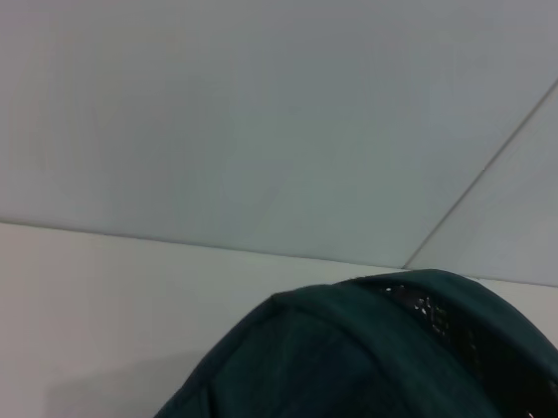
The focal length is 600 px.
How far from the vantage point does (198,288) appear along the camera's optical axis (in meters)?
0.436

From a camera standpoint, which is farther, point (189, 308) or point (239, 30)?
point (189, 308)

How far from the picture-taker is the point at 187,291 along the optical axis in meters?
0.429

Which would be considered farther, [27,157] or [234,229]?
[234,229]

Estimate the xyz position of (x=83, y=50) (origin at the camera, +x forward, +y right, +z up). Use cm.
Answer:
(33.1, -10.5, 8.5)

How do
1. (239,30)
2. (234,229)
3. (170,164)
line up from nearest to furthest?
(239,30)
(170,164)
(234,229)

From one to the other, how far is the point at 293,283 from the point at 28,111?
0.235m

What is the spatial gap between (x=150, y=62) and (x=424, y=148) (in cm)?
21.5

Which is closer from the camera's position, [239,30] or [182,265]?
[239,30]

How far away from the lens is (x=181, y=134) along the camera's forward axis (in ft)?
1.269

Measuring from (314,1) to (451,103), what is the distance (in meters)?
0.138

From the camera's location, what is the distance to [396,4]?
0.363 meters

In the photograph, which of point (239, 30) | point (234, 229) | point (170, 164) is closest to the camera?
point (239, 30)

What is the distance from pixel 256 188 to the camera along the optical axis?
1.433 ft

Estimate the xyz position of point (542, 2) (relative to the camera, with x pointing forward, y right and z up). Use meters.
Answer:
(0.391, 0.168, 0.132)

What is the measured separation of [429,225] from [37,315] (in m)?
0.322

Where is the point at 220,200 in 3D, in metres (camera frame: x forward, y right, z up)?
(0.437, -0.042, 0.006)

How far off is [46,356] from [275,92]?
0.679 ft

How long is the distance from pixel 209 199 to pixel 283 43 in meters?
0.128

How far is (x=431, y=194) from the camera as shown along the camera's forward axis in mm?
497

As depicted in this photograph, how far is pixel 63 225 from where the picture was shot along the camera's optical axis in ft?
1.370

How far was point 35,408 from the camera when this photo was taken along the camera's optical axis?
32.3cm

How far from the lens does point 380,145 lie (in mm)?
441
